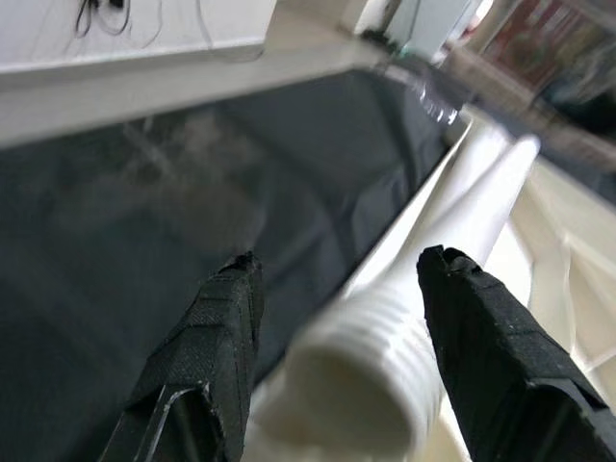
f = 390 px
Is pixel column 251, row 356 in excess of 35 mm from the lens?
Yep
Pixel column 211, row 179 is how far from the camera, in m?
0.250 m
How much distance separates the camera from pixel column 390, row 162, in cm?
37.1 cm
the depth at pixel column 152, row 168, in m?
0.234 m
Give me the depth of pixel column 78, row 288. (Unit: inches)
6.5 in
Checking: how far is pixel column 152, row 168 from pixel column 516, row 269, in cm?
27.6 cm
